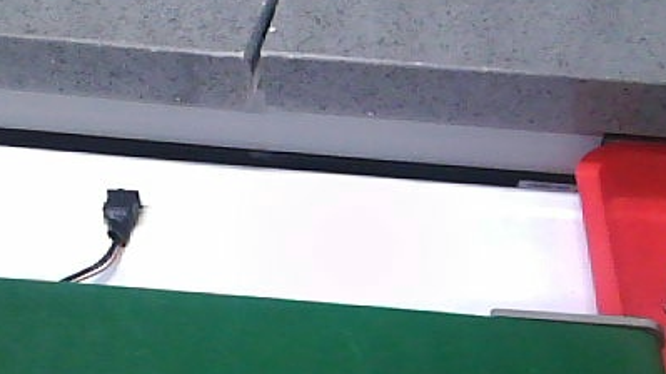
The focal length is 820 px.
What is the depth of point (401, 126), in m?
0.535
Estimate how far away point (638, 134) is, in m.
0.508
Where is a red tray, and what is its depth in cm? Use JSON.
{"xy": [648, 196], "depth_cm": 53.3}
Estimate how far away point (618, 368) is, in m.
0.364
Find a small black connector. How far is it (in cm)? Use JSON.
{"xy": [122, 209], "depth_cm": 51.3}
